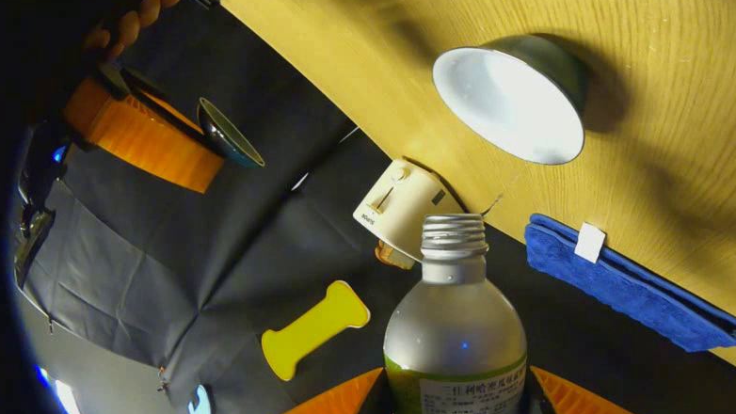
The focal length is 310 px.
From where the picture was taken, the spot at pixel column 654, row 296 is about 8.0 inches away.
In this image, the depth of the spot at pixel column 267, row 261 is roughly 38.9 inches.
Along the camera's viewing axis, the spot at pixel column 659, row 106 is 3.4 inches out.
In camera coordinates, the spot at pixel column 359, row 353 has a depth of 23.8 inches.
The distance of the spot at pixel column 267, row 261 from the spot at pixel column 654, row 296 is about 40.2 inches.
